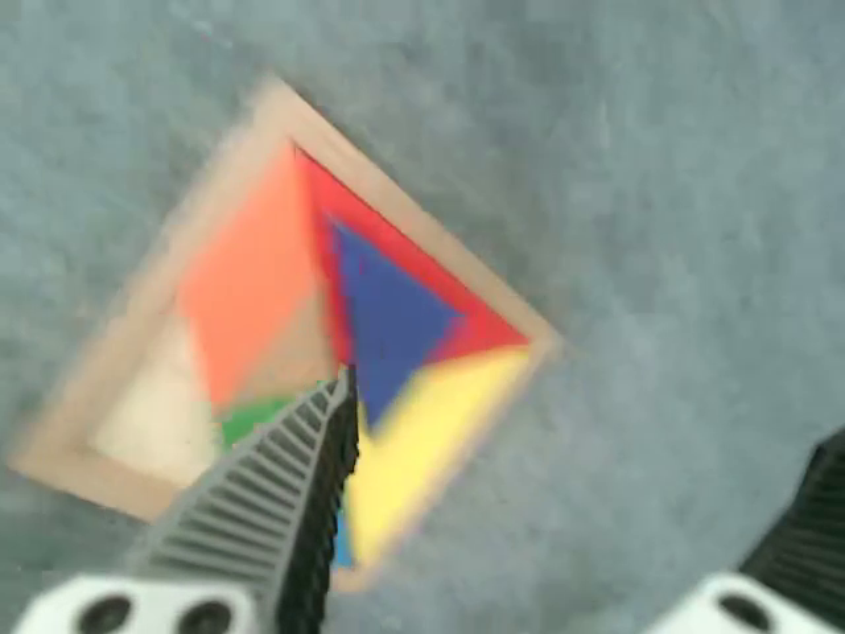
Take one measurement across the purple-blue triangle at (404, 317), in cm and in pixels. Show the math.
Real size ≈ 3.5 cm
Opposite edges: (349, 326), (453, 309)
Size in pixels = √((453 - 349)² + (326 - 309)²) = 105 px
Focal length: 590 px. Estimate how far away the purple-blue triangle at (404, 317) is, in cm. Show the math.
Depth = focal length · real size / size in pixels = 590 · 3.5 / 105 = 19.7 cm
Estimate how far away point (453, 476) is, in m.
0.219
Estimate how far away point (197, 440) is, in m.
0.176
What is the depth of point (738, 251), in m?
0.238
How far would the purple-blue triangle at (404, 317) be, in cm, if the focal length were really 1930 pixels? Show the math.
Depth = focal length · real size / size in pixels = 1930 · 3.5 / 105 = 64.3 cm
